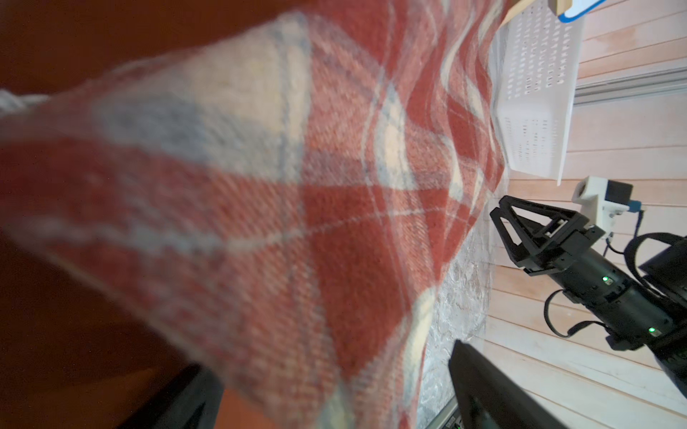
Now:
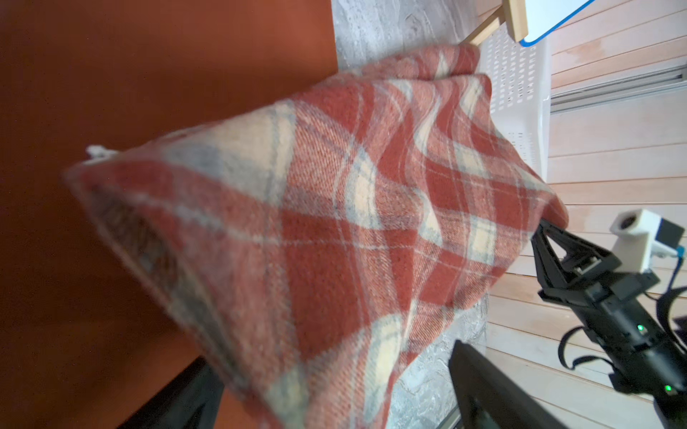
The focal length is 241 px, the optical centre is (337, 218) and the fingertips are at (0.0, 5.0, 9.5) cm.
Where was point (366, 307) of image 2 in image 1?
[406, 289]
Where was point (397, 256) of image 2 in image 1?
[433, 221]
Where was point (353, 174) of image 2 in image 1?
[382, 123]
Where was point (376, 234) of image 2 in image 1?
[410, 195]
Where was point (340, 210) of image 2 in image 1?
[371, 173]
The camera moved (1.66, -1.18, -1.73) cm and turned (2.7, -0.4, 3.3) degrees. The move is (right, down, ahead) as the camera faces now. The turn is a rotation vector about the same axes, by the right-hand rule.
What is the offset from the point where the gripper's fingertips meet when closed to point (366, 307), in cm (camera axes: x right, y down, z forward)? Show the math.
Same point in image 1: (406, 289)
Lens distortion: small
Without the rotation = (406, 289) rotated by (-2.7, 0.4, -3.3) degrees = (413, 297)
Parallax in x = 413 - 366 = 47 px
Pixels from centre = 413 - 337 = 76 px
Depth = (focal length * move right - pixels from centre * move ahead) / parallax = (241 * 1.66 - 76 * (-1.73)) / 47 = (400.06 - (-131.48)) / 47 = 531.54 / 47 = 11.3 cm
Right of the camera ~ 1.3 cm
Down from the camera ~ 3.9 cm
From the fingertips = (right, down, depth) - fingertips = (1.3, 3.9, 11.3) - (0.0, 5.0, 9.5) = (1.3, -1.1, 1.8) cm
Is that point where the fingertips would close? no
